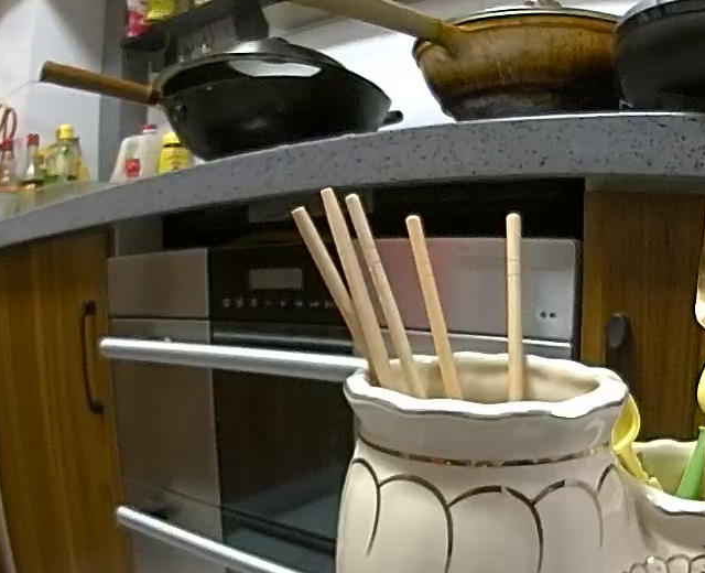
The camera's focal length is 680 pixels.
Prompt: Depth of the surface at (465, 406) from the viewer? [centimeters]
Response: 16.4

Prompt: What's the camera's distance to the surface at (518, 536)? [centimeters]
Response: 16.0

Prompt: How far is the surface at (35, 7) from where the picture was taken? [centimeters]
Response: 147.7

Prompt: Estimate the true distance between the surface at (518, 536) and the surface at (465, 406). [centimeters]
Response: 3.6

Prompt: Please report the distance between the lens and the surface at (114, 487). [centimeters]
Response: 85.1

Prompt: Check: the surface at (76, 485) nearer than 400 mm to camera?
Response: no

